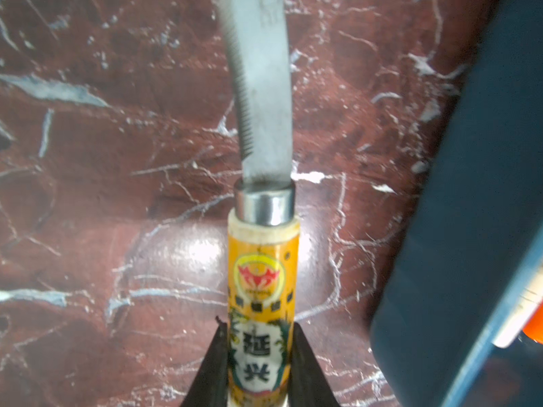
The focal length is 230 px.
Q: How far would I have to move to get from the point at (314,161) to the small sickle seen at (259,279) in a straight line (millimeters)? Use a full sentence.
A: Between the point at (314,161) and the small sickle seen at (259,279), the distance is 89 millimetres.
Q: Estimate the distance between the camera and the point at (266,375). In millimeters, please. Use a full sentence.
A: From the viewpoint of this photo, the point at (266,375) is 68 millimetres away.
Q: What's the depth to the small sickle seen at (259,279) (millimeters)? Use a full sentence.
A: The small sickle seen at (259,279) lies at roughly 61 millimetres from the camera.
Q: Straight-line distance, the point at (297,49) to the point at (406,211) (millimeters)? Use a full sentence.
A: Taking depth into account, the point at (297,49) and the point at (406,211) are 121 millimetres apart.
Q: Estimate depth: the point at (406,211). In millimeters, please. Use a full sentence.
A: Measured from the camera, the point at (406,211) is 163 millimetres away.
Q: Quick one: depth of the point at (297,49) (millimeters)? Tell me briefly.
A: The point at (297,49) is at a depth of 113 millimetres.
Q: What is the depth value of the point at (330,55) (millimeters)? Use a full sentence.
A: The point at (330,55) appears at a camera distance of 118 millimetres.
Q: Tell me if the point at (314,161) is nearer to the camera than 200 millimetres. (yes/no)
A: yes
